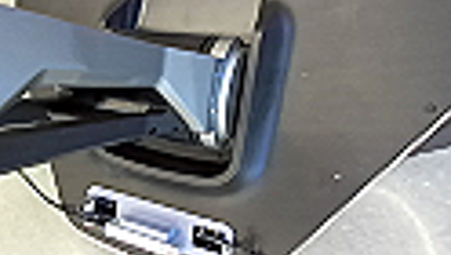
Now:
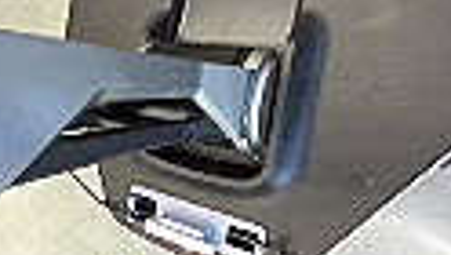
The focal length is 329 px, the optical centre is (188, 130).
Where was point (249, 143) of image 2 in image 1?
[216, 138]
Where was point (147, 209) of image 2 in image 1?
[107, 212]
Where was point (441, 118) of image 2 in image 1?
[406, 109]
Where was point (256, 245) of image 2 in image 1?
[223, 246]
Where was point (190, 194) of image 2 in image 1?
[151, 194]
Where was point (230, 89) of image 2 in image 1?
[197, 77]
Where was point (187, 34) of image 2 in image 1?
[147, 23]
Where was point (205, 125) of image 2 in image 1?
[169, 118]
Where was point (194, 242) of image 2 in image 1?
[160, 245]
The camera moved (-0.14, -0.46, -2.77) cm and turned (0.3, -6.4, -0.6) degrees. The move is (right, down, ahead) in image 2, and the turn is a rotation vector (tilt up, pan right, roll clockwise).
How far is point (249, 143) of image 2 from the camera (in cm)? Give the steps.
Match in image 1: (216, 138)
Lens distortion: small
Without the rotation = (216, 138) rotated by (-0.3, 6.4, 0.6) degrees = (253, 140)
Disparity in x = 253 − 249 = 4 px, too small to triangulate
Estimated depth ≈ 35.2 cm
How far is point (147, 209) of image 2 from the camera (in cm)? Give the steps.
Match in image 1: (107, 212)
Lens distortion: small
Without the rotation = (107, 212) rotated by (-0.3, 6.4, 0.6) degrees = (144, 211)
Disparity in x = 144 − 147 = -3 px, too small to triangulate
Estimated depth ≈ 50.8 cm
